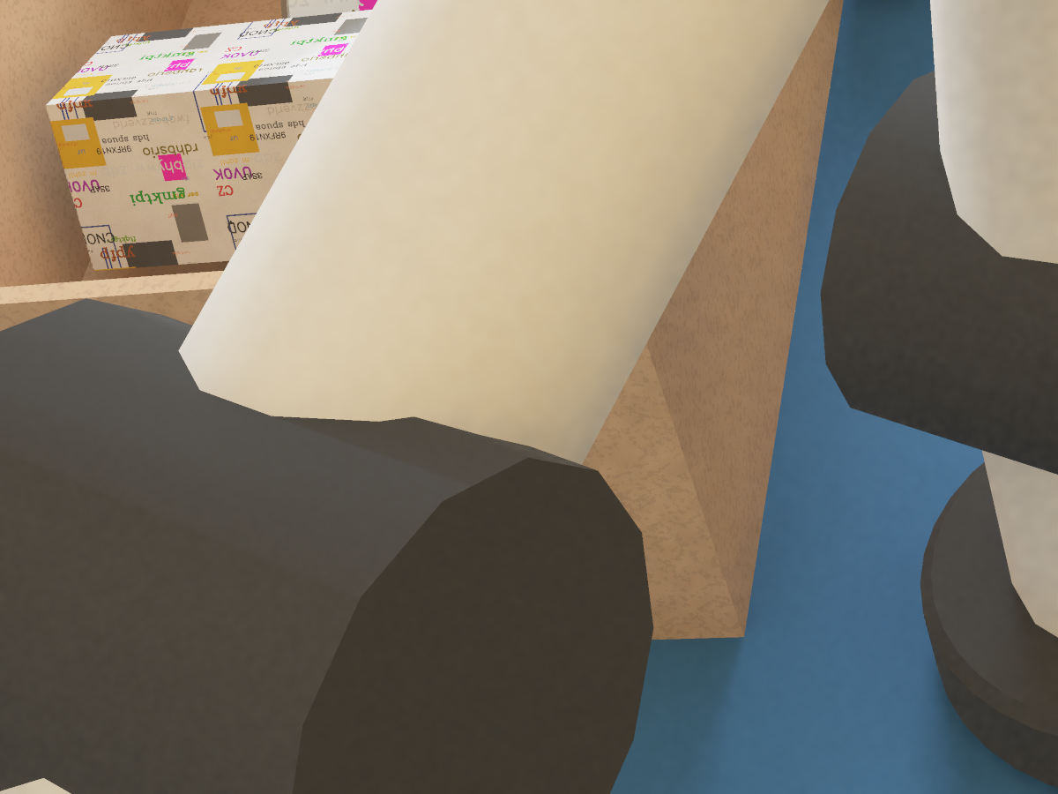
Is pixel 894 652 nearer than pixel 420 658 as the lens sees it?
No

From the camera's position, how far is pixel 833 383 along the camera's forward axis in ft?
3.273

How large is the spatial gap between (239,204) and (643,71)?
55.6 centimetres

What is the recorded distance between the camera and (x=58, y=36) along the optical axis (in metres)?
1.134

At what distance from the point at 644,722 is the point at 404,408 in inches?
16.17

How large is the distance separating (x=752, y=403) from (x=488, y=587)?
18.00 inches

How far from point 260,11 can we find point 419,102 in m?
0.715

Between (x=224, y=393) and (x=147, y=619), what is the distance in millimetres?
49

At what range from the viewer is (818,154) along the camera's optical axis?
108.1 centimetres

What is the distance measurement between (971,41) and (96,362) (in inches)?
10.75

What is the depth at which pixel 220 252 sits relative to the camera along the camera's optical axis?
3.584ft

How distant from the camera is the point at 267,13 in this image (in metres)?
1.235

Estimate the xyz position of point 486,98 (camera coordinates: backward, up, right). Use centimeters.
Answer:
(-53.4, 5.5, -0.8)

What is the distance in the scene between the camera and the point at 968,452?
95.9 centimetres

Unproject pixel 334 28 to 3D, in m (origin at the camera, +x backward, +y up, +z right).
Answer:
(-1.092, 0.139, -0.074)

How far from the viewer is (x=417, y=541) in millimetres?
489

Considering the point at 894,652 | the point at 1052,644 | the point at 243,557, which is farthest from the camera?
the point at 894,652

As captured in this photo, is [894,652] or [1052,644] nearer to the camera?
[1052,644]

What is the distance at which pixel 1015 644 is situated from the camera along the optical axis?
2.801ft

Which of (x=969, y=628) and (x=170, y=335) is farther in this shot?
(x=969, y=628)

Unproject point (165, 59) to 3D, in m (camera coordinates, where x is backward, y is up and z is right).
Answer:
(-1.099, 0.129, -0.139)

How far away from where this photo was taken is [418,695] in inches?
19.74

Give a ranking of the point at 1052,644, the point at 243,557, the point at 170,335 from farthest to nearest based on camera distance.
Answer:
the point at 1052,644, the point at 170,335, the point at 243,557
